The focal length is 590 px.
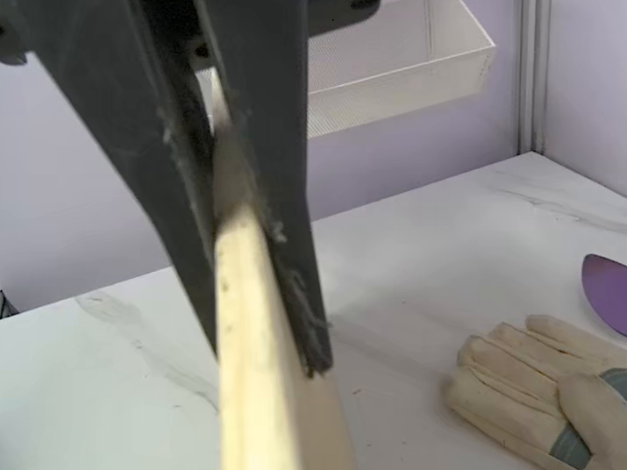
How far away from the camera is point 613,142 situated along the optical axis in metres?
0.713

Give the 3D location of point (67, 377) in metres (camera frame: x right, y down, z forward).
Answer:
(-0.228, 0.122, 0.559)

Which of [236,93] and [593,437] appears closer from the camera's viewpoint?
[236,93]

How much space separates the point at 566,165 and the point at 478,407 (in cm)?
48.6

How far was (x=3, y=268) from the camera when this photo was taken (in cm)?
70.3

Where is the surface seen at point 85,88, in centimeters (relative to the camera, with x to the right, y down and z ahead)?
(-3.7, -2.2, 9.6)

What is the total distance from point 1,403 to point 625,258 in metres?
0.605

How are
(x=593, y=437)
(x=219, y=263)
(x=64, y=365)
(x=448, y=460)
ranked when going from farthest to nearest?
(x=64, y=365)
(x=448, y=460)
(x=593, y=437)
(x=219, y=263)

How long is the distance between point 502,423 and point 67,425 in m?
0.352

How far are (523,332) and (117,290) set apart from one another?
1.429 ft

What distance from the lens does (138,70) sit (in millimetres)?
95

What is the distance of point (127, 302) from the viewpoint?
0.652 metres

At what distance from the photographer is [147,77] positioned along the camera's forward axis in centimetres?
9.5

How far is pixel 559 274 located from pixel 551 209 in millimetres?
127

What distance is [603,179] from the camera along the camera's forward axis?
744 millimetres

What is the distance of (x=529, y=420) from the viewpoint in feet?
1.374

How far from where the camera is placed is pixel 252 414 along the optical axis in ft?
0.237

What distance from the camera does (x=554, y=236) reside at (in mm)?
635

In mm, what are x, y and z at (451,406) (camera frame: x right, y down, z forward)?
(104, 119, 445)

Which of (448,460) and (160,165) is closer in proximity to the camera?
(160,165)

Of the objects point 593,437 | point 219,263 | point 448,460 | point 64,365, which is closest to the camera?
point 219,263

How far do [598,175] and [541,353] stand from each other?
0.371 m
